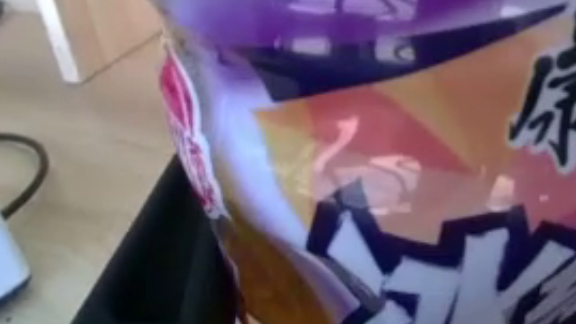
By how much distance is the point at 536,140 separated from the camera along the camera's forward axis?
0.063 m

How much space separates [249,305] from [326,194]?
2.7 cm

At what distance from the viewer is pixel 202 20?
65 mm

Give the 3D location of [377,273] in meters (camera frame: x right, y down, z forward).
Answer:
(0.009, 0.011, 0.071)

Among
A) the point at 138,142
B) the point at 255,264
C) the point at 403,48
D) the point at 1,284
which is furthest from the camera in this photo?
the point at 138,142

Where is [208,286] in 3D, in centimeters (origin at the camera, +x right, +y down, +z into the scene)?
(-0.9, 1.5, 8.7)

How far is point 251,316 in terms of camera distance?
0.090m

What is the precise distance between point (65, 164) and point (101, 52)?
0.451 ft

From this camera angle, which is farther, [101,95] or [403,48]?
[101,95]

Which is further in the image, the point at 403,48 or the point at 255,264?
the point at 255,264

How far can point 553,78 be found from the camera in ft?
0.195

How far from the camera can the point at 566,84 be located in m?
0.060

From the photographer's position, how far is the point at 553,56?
58mm

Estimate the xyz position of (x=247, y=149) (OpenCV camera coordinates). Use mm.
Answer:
(-4, -1, 70)

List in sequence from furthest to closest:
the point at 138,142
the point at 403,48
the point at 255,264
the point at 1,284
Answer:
the point at 138,142
the point at 1,284
the point at 255,264
the point at 403,48

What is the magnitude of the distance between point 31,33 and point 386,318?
25.09 inches

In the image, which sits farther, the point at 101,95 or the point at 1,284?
the point at 101,95

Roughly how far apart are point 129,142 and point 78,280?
5.00 inches

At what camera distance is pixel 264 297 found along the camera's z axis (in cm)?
8.4

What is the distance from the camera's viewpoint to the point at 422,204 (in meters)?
0.066

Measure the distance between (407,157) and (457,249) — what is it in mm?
12

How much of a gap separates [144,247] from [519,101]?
0.176ft

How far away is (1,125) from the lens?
0.511 metres
